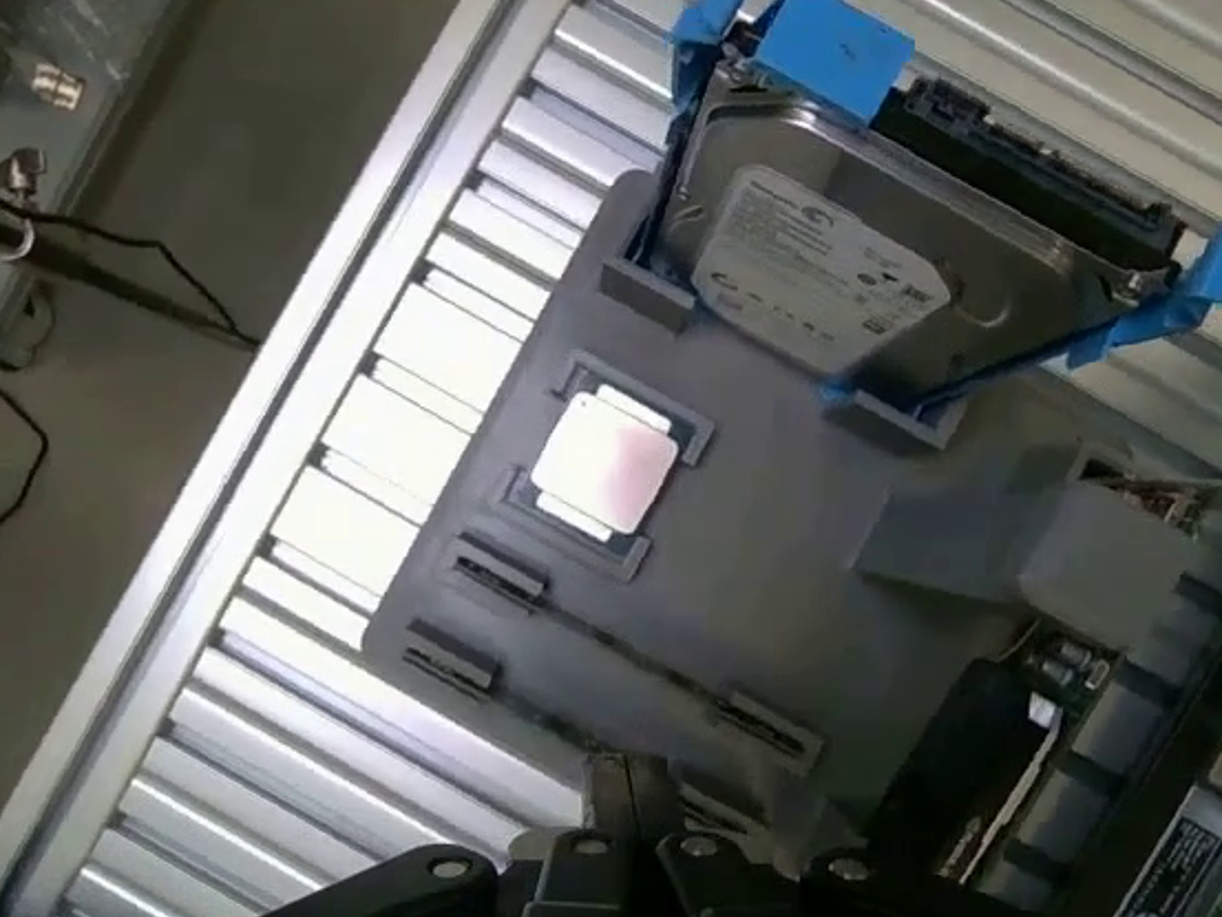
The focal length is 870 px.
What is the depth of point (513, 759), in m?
0.33
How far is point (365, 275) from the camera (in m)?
0.33
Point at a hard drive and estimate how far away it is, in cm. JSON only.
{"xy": [838, 241], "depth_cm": 21.1}
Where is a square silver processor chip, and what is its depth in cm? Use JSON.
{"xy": [611, 460], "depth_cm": 30.4}
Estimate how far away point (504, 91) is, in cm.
32.6
